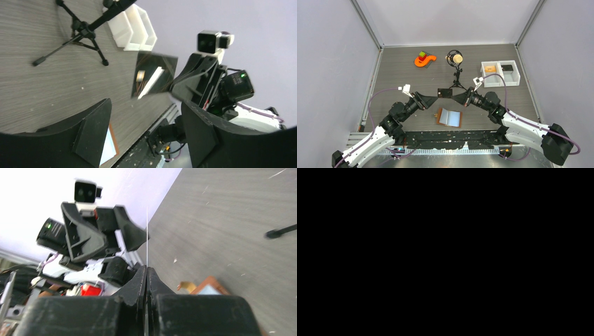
- Side offset from my fingertips to the card at x=154, y=74 in meters?
- Right: 0.011 m
- How far ahead, along the approach direction, is the card at x=154, y=74 from the gripper fingers?
A. 0.026 m
B. 0.038 m
C. 0.084 m
D. 0.057 m
- D
